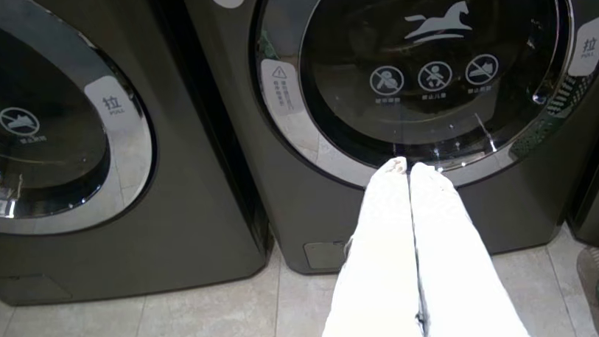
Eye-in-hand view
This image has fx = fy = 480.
[INFO] the spot at (329, 173) distance from lens: 36 in
[INFO] depth of the spot at (551, 175): 37 in
[INFO] spatial distance the spot at (551, 175) to the spot at (99, 98): 33 in
[INFO] true distance the spot at (472, 61) to the spot at (329, 173): 13 in
